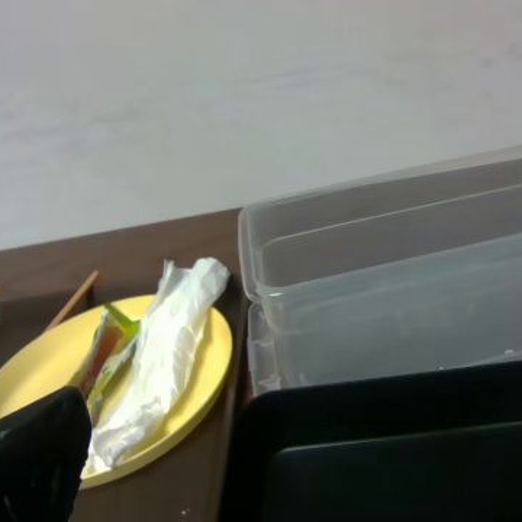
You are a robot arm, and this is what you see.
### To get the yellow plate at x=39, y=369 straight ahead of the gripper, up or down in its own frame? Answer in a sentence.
You'd move down.

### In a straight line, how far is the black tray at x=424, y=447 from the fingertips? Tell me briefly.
My estimate: 196 mm.

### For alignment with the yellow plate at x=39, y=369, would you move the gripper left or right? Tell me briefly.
Left!

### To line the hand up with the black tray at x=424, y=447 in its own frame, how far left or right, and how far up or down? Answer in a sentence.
Shift 61 mm to the right and 136 mm down.

